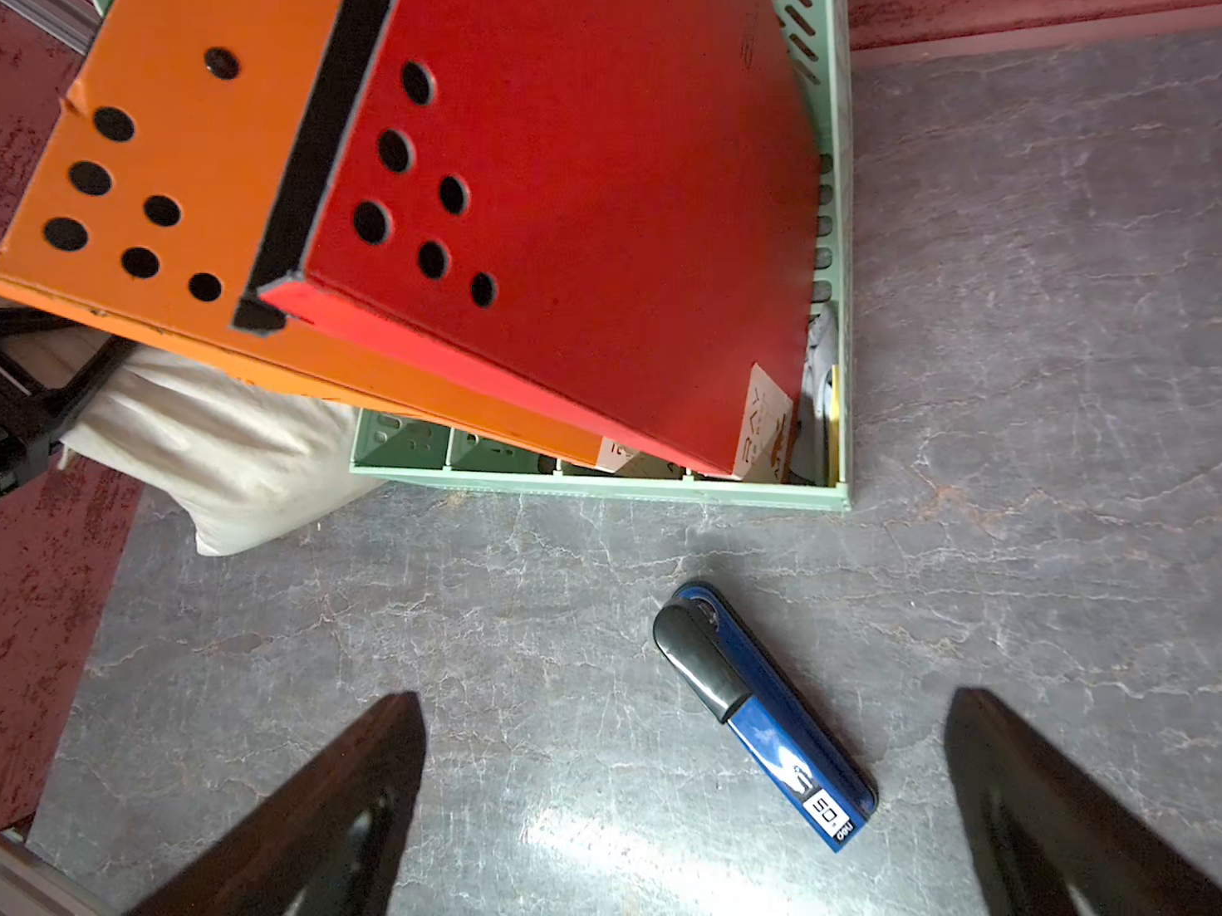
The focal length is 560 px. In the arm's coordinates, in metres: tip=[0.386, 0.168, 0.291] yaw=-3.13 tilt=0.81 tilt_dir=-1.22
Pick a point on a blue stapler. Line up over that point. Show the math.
Blue stapler: at (705, 640)
Where the gripper would land: (827, 626)
Error right in the picture ≈ -0.061 m
Error up in the picture ≈ -0.005 m
Picture right, in the arm's axes = (cos(yaw), sin(yaw)) = (cos(-3.13), sin(-3.13)) = (-1.000, -0.012)
Picture up, in the arm's axes = (-sin(yaw), cos(yaw)) = (0.012, -1.000)
Move = error right × picture right + error up × picture up = -0.061 × (-1.000, -0.012) + (-0.005) × (0.012, -1.000) = (0.061, 0.006) m
New position = tip + move = (0.386, 0.168) + (0.061, 0.006) = (0.447, 0.174) m
Length of the move = √(0.061² + 0.006²) = 0.061 m
Lined up before the move (within 0.02 m)? 0.061 ≥ 0.02, so no
